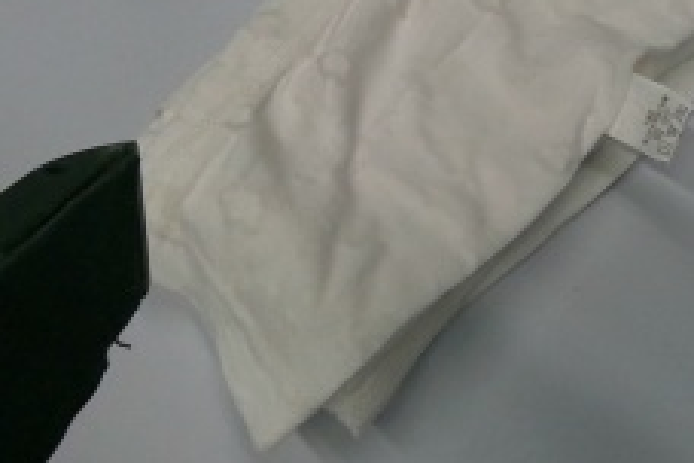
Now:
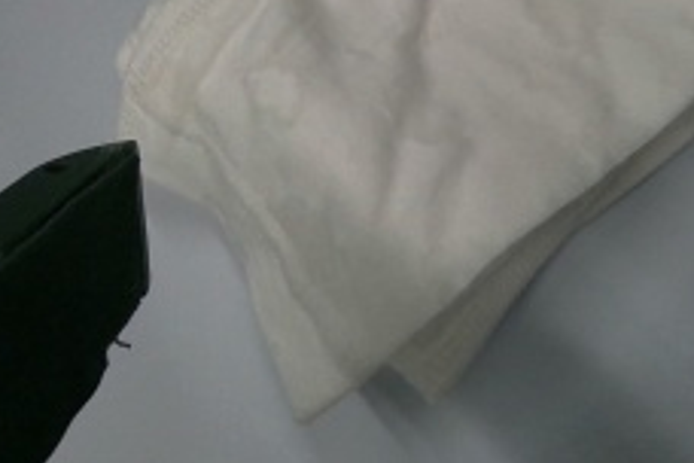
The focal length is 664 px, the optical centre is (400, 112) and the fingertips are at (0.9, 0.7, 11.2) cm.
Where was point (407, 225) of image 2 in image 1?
[340, 305]
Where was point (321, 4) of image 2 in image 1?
[276, 140]
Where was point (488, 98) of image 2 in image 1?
[398, 212]
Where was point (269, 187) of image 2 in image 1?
[237, 279]
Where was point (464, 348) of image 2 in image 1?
[380, 394]
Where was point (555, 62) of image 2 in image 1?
[446, 185]
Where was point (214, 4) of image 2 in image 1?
[195, 139]
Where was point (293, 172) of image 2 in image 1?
[256, 268]
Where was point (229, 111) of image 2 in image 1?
[207, 222]
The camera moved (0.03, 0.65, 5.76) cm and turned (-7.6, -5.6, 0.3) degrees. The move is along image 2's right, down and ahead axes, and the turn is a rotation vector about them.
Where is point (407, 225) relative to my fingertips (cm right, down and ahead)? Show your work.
In image 1: (340, 305)
Lens distortion: small, but the point shifts too little to triangulate reliably
Depth ≈ 12.5 cm
Right of the camera = (x - centre x) · depth / focal length = (407 - 400) · 12.5 / 664 = 0.1 cm
Down from the camera = (y - centre y) · depth / focal length = (225 - 112) · 12.5 / 664 = 2.1 cm
Offset = (right, down, depth) - fingertips = (0.1, 2.1, 12.5) - (0.9, 0.7, 11.2) = (-0.8, 1.4, 1.3) cm
Would closing now pinch that exact spot? maybe
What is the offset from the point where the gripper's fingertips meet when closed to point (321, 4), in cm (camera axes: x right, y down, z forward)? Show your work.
In image 1: (276, 140)
Lens distortion: small
Corrected for the turn = (276, 140) rotated by (7.6, 5.6, -0.3) degrees = (342, 52)
Disparity in y = 52 - 4 = 48 px
Pixels from centre = 52 - 112 = -60 px
Depth = (focal length · move down - pixels from centre · move ahead) / disparity = (664 · 0.65 - (-60) · 5.76) / 48 = (431.6 - (-345.6)) / 48 = 777.2 / 48 = 16.2 cm
Right of the camera = (x - centre x) · depth / focal length = (321 - 400) · 16.2 / 664 = -1.9 cm
Down from the camera = (y - centre y) · depth / focal length = (4 - 112) · 16.2 / 664 = -2.6 cm
Offset = (right, down, depth) - fingertips = (-1.9, -2.6, 16.2) - (0.9, 0.7, 11.2) = (-2.8, -3.3, 5.0) cm
Would closing now pinch that exact spot? no
